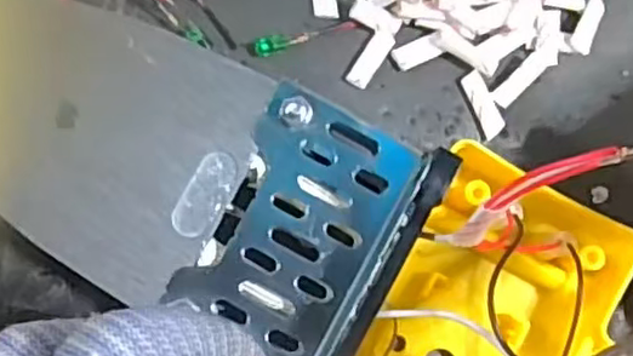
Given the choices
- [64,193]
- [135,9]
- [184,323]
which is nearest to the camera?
[184,323]

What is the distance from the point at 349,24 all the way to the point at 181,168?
71 millimetres

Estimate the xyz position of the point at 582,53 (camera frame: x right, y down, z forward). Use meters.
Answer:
(0.083, -0.039, 0.247)

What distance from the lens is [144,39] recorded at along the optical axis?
0.683 feet

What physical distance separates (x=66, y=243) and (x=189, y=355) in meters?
0.073

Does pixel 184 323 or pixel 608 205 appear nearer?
pixel 184 323

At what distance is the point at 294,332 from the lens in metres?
0.201

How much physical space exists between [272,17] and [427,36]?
0.157 feet

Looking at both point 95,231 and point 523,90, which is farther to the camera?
point 523,90

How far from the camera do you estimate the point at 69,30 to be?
20.5cm

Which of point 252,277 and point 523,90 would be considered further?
point 523,90

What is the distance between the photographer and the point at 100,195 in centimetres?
20.1

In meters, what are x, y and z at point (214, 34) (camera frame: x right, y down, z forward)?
(-0.030, -0.042, 0.229)

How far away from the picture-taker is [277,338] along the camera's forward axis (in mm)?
200

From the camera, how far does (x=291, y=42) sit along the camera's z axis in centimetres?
23.2

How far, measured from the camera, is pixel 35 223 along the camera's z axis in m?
0.197

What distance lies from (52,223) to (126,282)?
0.025 metres

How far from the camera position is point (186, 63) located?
0.208m

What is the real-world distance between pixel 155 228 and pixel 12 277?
0.151 feet

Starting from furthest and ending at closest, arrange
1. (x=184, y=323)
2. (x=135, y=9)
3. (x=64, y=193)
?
(x=135, y=9), (x=64, y=193), (x=184, y=323)

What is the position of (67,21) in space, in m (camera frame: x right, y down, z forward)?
(-0.067, -0.042, 0.206)

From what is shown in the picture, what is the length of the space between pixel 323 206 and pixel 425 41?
0.219 ft

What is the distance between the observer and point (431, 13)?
23.7 centimetres
